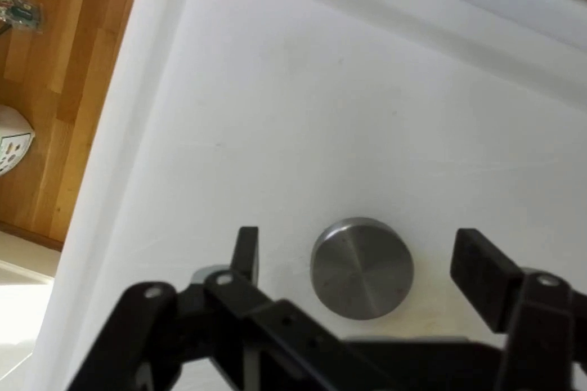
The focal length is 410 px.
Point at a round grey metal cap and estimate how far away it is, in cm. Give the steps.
Location: (362, 270)
Edges: (310, 268), (413, 268)
Apparent size = 413 - 310 = 103 px
Real size ≈ 4.4 cm
Distance = focal length × real size / apparent size = 410 × 4.4 / 103 = 17.5 cm
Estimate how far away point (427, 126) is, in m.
0.18
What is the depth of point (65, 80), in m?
1.17
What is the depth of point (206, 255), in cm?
19.7
